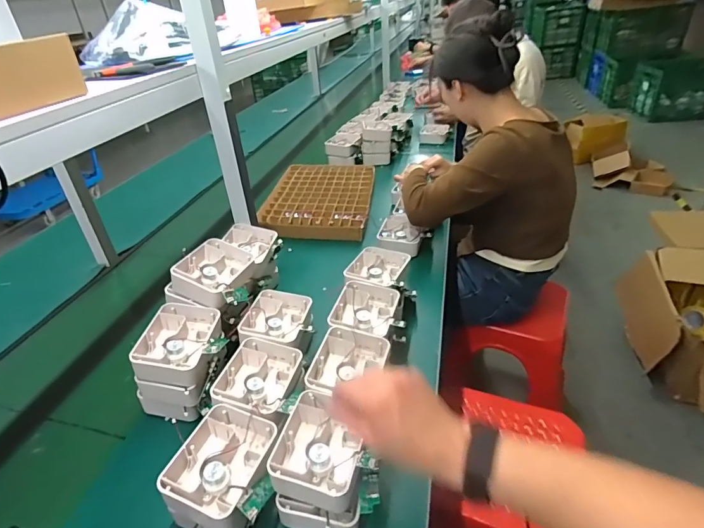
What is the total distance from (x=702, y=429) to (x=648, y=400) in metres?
0.139

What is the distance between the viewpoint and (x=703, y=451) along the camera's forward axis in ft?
4.347

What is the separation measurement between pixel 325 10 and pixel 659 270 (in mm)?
1585

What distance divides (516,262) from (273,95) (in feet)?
6.029

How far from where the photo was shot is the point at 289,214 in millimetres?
1090

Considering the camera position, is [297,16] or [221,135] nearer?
[221,135]

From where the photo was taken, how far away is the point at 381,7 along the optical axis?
2269mm

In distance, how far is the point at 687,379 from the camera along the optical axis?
1.395m

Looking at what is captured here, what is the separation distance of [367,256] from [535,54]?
124.5cm

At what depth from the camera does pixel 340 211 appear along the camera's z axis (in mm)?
1095

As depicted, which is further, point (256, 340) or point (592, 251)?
point (592, 251)

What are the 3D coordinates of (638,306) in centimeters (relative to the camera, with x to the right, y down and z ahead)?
(97.0, 14.5, 151.7)

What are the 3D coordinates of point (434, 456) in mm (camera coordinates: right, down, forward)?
(71, 172, 374)

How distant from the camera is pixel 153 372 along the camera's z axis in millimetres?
552

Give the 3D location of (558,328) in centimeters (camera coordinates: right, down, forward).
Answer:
(54.1, 17.2, 115.7)

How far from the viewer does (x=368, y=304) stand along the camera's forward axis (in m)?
0.746

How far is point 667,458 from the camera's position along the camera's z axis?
127.6 centimetres

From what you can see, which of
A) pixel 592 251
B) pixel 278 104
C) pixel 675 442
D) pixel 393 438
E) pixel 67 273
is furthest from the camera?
pixel 278 104

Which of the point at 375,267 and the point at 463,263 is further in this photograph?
the point at 463,263

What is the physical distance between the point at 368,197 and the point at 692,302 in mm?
1316

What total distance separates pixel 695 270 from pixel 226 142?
171.6 cm

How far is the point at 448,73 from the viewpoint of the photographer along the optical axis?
3.251ft

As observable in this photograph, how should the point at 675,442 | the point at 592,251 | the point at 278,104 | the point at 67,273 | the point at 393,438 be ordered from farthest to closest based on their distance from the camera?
1. the point at 278,104
2. the point at 592,251
3. the point at 675,442
4. the point at 67,273
5. the point at 393,438
